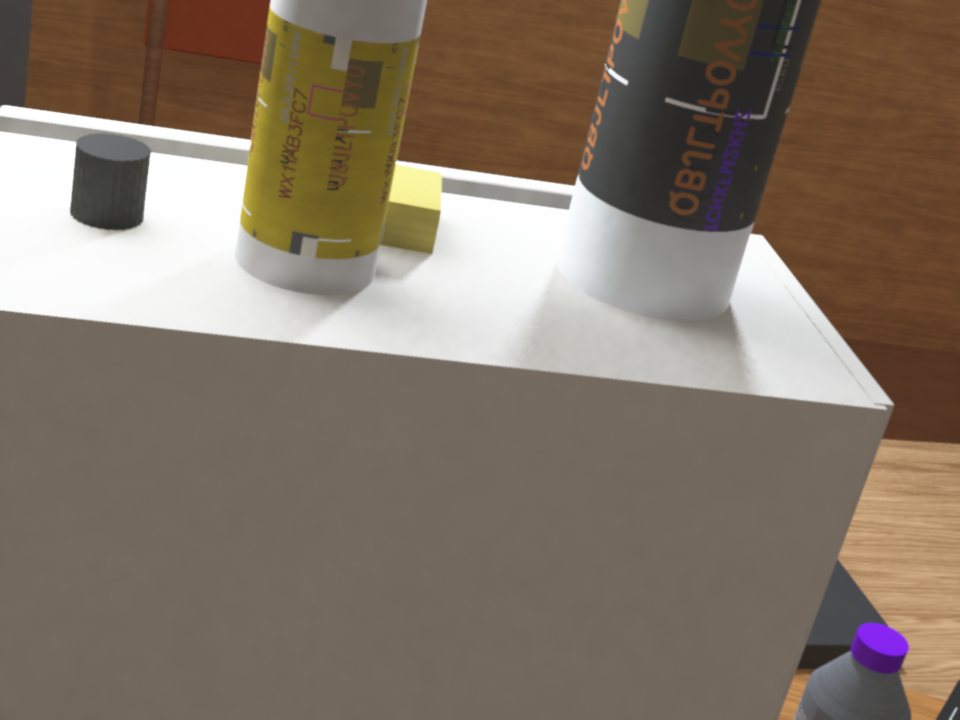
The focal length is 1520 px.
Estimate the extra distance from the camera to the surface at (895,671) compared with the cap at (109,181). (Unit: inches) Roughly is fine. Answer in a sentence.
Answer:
The distance from the camera to the surface at (895,671) minus the distance to the cap at (109,181) comes out to 11 in.
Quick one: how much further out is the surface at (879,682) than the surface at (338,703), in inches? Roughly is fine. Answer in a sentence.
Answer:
The distance from the camera to the surface at (879,682) exceeds that to the surface at (338,703) by 10 in.
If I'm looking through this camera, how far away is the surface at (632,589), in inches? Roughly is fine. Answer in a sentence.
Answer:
The depth of the surface at (632,589) is 24 in.
